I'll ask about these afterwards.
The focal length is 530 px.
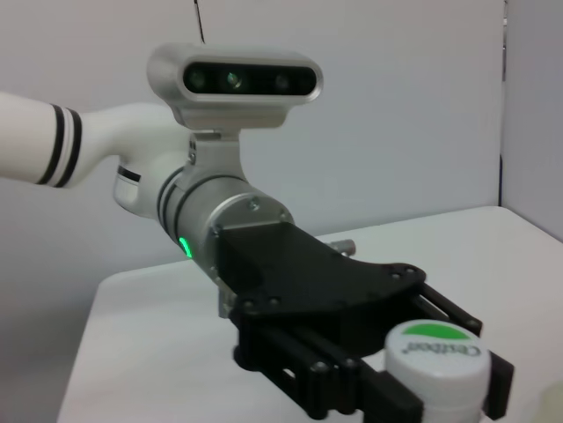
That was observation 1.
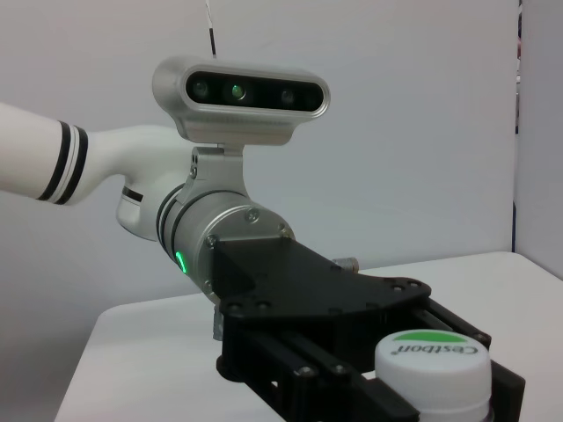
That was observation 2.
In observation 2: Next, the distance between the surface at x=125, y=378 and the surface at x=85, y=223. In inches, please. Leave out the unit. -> 9.1
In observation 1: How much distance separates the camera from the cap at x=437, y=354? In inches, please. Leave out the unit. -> 6.0
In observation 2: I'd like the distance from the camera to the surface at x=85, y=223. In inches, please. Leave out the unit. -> 27.7
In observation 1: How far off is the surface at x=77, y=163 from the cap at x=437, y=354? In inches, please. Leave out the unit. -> 12.2
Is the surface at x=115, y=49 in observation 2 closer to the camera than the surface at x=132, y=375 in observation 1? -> no
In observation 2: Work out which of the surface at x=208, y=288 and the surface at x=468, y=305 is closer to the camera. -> surface at x=208, y=288
